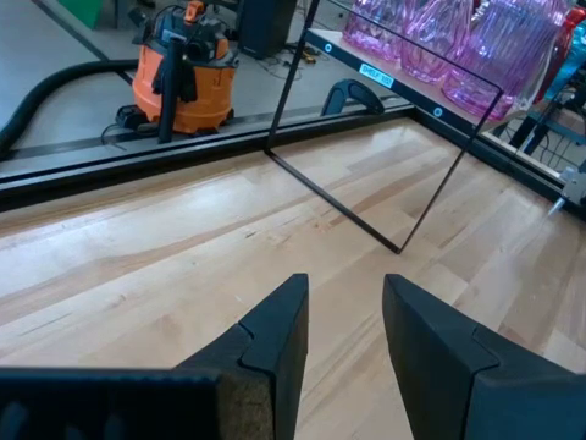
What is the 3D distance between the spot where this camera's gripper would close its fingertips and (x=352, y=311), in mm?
220

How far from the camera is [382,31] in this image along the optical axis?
385 millimetres

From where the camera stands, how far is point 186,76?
1.836m

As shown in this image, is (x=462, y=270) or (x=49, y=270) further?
(x=462, y=270)

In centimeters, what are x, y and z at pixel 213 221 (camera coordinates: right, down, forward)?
(-7.0, 0.2, 35.5)

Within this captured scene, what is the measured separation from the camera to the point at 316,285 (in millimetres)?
331

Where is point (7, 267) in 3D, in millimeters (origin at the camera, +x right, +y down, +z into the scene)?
(-183, 30, 262)

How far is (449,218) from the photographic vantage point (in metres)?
0.491

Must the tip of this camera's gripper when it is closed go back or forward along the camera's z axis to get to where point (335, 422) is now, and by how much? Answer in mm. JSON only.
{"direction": "forward", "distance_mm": 134}

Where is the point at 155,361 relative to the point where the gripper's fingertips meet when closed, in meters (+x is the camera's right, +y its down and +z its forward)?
(-0.099, 0.065, 0.133)

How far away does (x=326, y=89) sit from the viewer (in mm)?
3588

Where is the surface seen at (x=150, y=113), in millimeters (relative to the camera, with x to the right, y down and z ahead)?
(-694, -523, 1980)

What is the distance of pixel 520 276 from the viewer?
435 millimetres

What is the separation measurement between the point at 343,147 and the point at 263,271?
11.49 inches

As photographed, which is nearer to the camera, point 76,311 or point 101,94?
point 76,311

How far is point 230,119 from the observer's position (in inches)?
96.39

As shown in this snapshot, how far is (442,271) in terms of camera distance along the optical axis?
39.9 centimetres

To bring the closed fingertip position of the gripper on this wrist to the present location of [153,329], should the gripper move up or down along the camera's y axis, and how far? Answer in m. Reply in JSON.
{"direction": "down", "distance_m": 0.050}

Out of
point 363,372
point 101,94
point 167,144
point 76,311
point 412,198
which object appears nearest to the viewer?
point 76,311

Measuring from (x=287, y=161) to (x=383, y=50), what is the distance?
0.542 ft

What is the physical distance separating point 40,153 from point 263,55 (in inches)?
97.89

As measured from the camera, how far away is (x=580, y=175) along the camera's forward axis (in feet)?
2.199

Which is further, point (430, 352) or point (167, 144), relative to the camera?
point (167, 144)

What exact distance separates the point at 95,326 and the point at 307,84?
3517 millimetres

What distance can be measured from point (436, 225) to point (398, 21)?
22.9 centimetres

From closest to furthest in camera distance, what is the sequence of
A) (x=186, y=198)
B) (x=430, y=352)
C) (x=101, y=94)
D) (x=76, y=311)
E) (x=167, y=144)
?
(x=430, y=352) < (x=76, y=311) < (x=186, y=198) < (x=167, y=144) < (x=101, y=94)

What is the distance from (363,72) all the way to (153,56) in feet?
5.638
